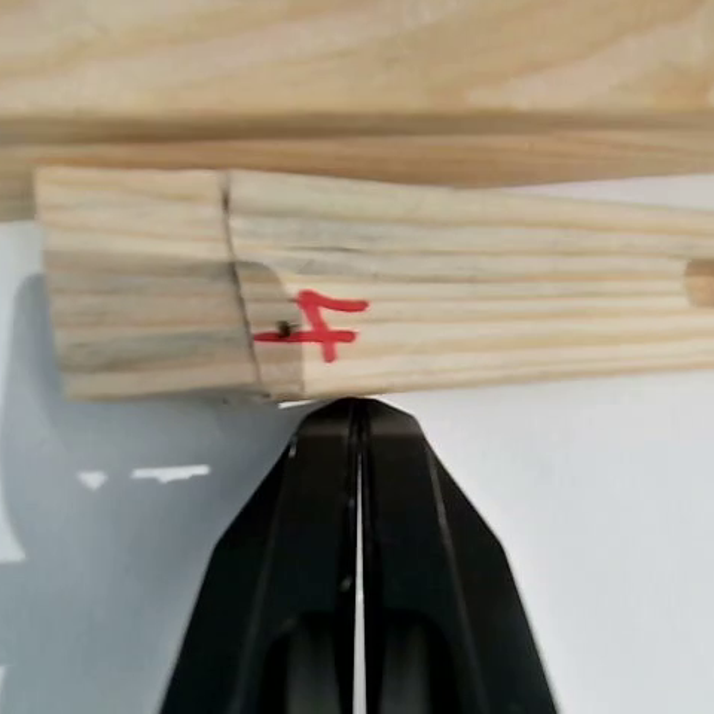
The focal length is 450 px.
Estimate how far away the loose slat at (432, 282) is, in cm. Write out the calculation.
Physical span ≈ 3.9 cm
Edge pixels: (431, 387), (433, 187)
Apparent span = √((433 − 431)² + (387 − 187)²) = 200 px
Depth = focal length × physical span ÷ apparent span = 450 × 3.9 ÷ 200 = 8.8 cm
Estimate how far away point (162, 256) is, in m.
0.076
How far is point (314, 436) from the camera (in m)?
0.078
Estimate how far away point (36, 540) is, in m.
0.083
